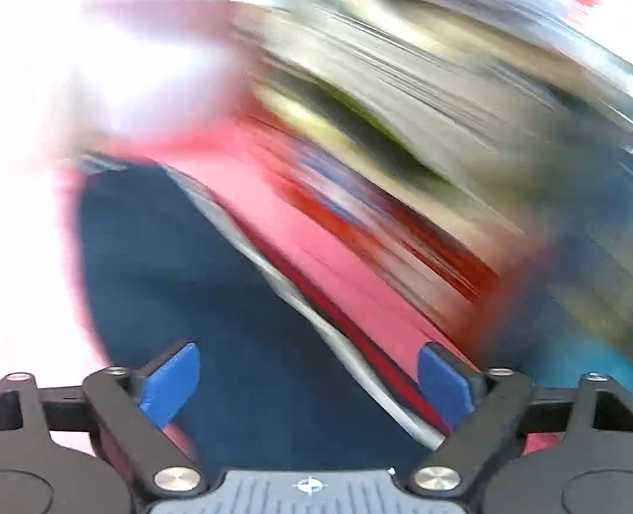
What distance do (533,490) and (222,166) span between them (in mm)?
409

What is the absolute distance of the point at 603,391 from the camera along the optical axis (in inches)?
2.87

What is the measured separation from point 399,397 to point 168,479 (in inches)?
9.69

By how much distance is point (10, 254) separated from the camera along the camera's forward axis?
0.954ft

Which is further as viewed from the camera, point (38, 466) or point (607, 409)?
point (607, 409)

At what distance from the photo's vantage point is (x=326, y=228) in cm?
37.6

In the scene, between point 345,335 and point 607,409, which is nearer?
point 607,409

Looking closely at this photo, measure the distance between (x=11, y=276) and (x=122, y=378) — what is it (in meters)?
0.273

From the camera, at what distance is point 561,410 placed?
0.075 m

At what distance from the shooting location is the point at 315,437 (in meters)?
0.254

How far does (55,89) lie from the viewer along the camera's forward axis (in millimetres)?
375

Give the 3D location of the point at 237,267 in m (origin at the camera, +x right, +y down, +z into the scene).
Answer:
(-0.061, 0.008, 0.333)

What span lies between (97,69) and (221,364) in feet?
1.118

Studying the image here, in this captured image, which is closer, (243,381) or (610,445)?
(610,445)

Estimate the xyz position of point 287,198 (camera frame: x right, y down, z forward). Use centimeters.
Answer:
(-2.6, -5.4, 39.7)

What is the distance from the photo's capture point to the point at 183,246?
0.336 m

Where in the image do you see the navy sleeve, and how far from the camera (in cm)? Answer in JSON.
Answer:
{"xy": [194, 285], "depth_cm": 31.4}

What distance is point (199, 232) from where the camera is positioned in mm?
349
